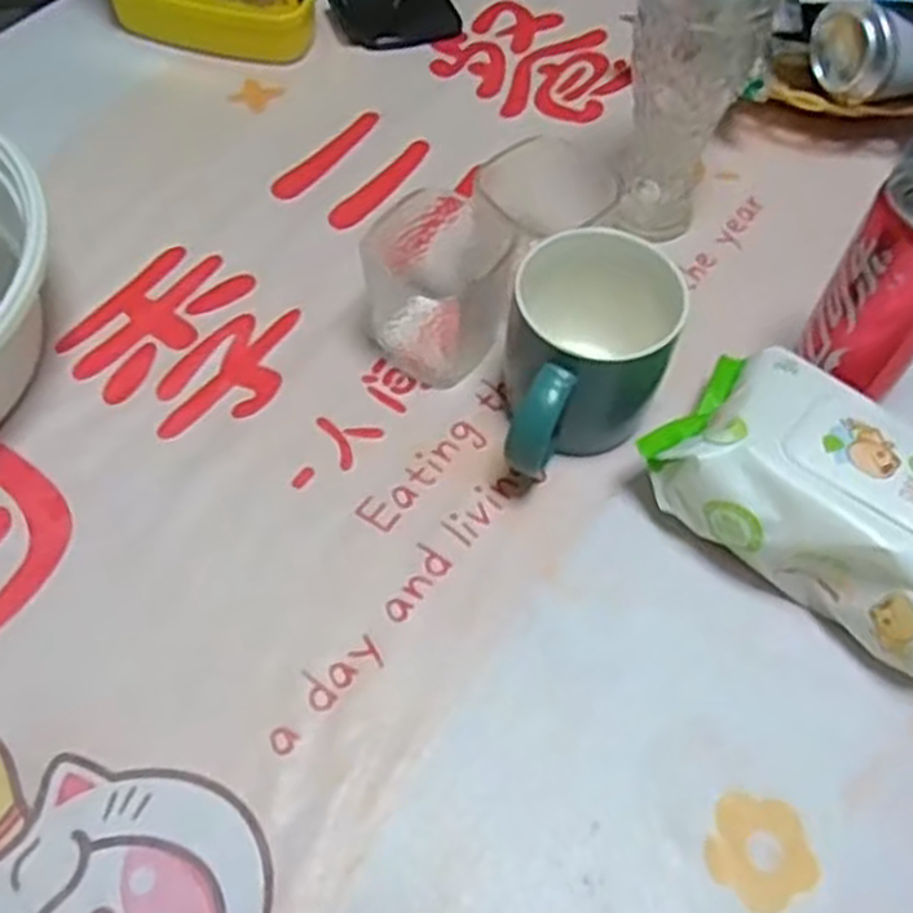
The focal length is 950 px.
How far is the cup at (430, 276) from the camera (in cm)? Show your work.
Edge pixels: (436, 189), (436, 388)
Actual size ≈ 11.0 cm
Size in pixels = 388 - 189 = 199 px
Distance = focal length * actual size / size in pixels = 950 * 11.0 / 199 = 52.5 cm
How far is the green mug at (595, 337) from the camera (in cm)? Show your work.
Edge pixels: (595, 226), (595, 455)
Actual size ≈ 11.6 cm
Size in pixels = 455 - 226 = 229 px
Distance = focal length * actual size / size in pixels = 950 * 11.6 / 229 = 48.1 cm
